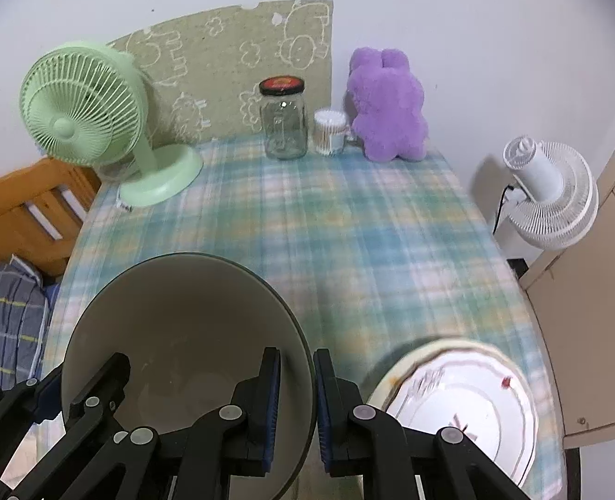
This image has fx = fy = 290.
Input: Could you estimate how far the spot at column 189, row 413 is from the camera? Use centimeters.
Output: 14.2
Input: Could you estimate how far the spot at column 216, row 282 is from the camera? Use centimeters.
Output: 14.0
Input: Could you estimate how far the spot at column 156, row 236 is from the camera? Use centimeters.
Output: 39.6
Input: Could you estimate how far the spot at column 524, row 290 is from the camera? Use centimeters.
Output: 113.5
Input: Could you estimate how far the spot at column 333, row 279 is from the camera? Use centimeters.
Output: 34.7
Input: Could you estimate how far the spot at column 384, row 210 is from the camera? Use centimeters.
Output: 41.7
